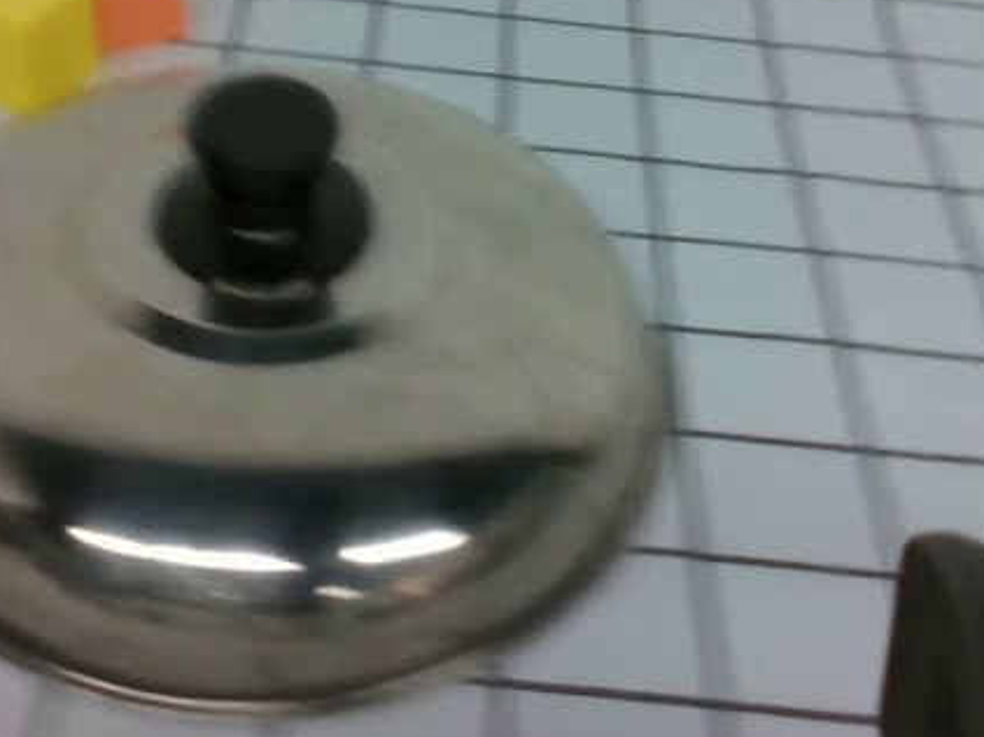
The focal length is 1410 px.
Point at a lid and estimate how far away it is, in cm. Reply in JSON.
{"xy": [255, 395], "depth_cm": 32.0}
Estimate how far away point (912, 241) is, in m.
0.452
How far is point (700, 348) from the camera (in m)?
0.407
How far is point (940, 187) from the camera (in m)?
0.475
